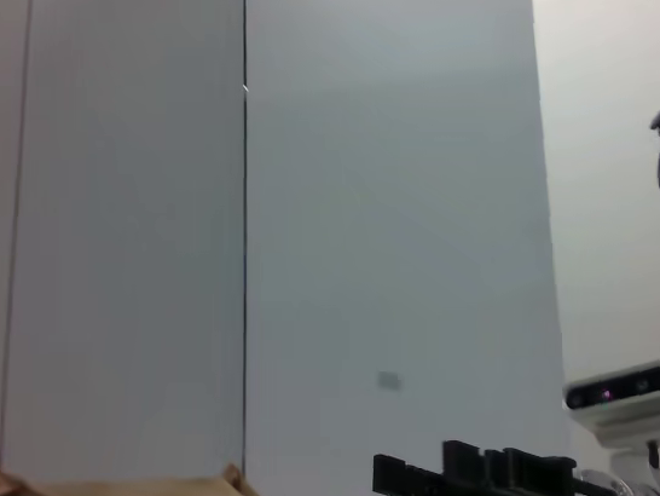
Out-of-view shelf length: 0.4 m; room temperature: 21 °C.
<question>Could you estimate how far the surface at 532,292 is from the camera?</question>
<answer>884 mm</answer>
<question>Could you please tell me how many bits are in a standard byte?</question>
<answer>Eight bits</answer>
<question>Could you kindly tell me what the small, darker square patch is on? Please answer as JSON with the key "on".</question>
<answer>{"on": "large pale grey panel"}</answer>
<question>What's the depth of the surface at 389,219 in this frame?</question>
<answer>944 mm</answer>
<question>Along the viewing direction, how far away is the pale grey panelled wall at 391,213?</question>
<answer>945 mm</answer>
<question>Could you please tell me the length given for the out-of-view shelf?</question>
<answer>0.4 m</answer>
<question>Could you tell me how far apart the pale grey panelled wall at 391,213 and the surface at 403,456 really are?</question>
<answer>302 mm</answer>
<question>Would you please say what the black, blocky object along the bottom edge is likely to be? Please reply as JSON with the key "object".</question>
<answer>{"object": "gripper"}</answer>
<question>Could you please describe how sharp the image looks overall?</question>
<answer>Soft and slightly blurry</answer>
